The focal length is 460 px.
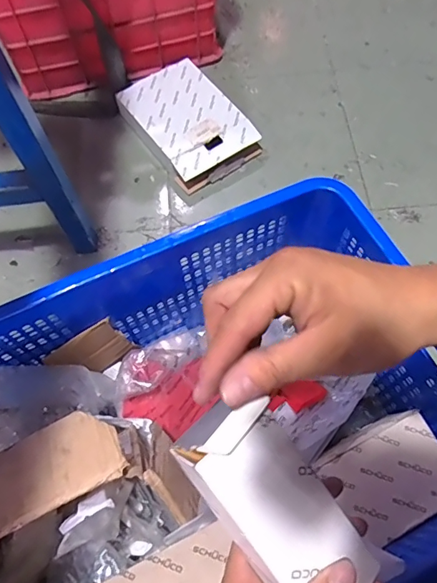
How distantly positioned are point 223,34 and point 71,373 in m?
0.997

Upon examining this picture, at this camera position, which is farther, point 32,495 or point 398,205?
point 398,205

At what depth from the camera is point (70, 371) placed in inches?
23.64

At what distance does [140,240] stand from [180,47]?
0.490 meters

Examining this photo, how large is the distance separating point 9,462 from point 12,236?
0.561 m

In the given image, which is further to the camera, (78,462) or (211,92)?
(211,92)

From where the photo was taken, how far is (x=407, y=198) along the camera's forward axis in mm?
932

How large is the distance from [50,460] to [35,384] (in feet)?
0.499

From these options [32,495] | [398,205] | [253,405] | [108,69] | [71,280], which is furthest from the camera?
[108,69]

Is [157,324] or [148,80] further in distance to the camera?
[148,80]

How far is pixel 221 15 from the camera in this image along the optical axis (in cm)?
121.6

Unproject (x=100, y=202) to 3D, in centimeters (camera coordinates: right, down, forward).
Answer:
(-24.7, -18.7, 95.8)

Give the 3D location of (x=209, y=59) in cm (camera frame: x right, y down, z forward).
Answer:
(-2.2, -56.4, 110.9)

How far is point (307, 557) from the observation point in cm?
26.6

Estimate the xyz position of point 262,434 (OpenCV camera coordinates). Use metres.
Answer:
(0.025, 0.081, 0.259)

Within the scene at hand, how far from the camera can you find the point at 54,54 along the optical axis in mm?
1000

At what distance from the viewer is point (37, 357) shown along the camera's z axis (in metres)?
0.595

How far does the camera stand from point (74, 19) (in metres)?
0.937

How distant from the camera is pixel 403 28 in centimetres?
113.8

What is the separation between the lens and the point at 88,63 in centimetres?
102.2

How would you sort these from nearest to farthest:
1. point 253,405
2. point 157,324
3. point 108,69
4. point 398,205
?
point 253,405, point 157,324, point 398,205, point 108,69

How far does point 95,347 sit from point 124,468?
0.229 m

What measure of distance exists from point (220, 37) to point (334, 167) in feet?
1.655
